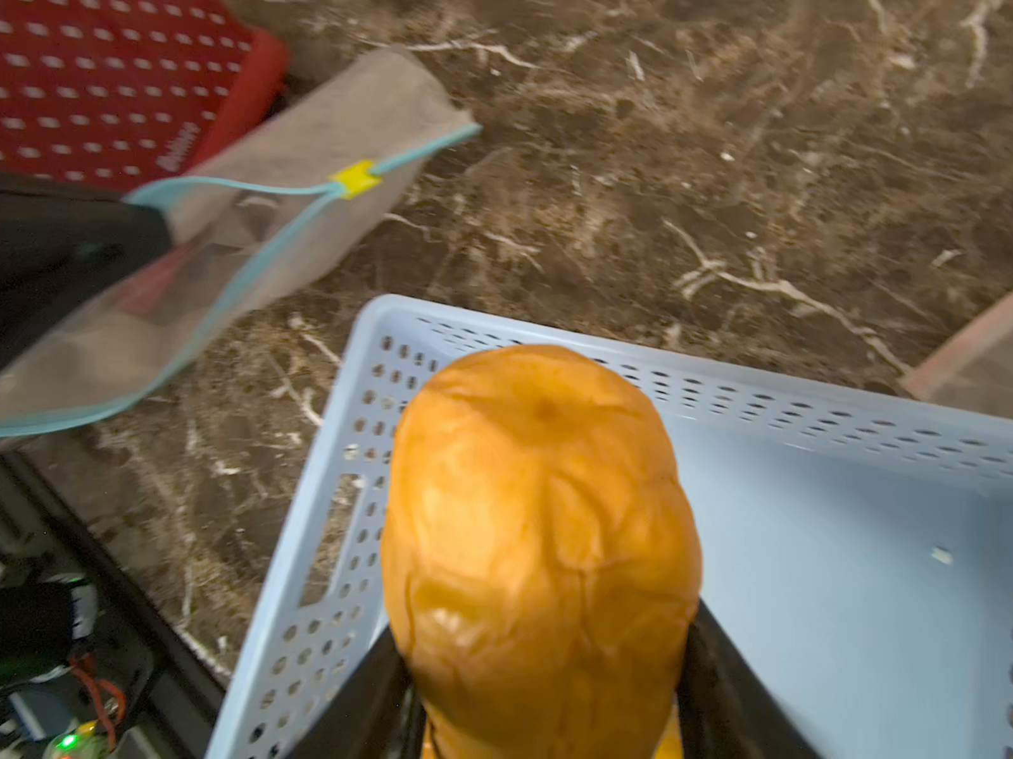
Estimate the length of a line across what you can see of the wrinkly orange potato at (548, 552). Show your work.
Real size ≈ 5.6 cm
Opposite edges: (382, 552), (700, 552)
Size in pixels = 700 - 382 = 318 px
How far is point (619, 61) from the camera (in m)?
0.327
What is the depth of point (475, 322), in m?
0.215
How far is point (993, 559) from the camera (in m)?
0.197
